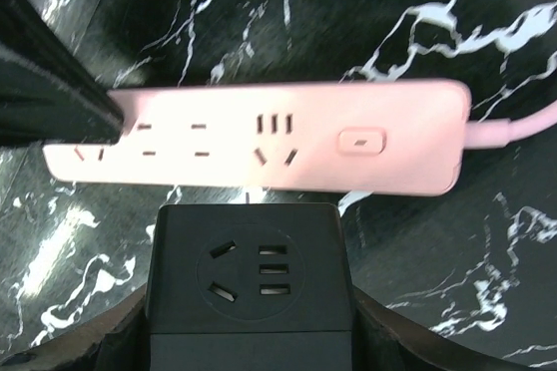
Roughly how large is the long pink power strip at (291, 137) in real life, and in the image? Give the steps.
Physical span ~ 15.0 cm
Opposite edges: (122, 137), (465, 137)
Span in pixels = 465 - 122 = 343 px
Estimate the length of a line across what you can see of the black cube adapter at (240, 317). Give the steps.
Physical span ~ 5.5 cm
Opposite edges: (147, 318), (357, 316)
Span in pixels = sqrt((357 - 147)**2 + (318 - 316)**2) = 210 px
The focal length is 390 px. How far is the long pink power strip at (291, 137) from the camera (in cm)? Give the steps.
Depth = focal length * physical span / span in pixels = 390 * 15.0 / 343 = 17.1 cm
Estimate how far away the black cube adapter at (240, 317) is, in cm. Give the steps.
Depth = focal length * physical span / span in pixels = 390 * 5.5 / 210 = 10.2 cm
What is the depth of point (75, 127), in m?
0.161
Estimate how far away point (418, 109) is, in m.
0.150
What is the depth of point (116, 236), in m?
0.255
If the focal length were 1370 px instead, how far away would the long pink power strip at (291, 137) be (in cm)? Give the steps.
Depth = focal length * physical span / span in pixels = 1370 * 15.0 / 343 = 59.9 cm
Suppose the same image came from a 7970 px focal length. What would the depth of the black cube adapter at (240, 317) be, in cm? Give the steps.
Depth = focal length * physical span / span in pixels = 7970 * 5.5 / 210 = 208.7 cm
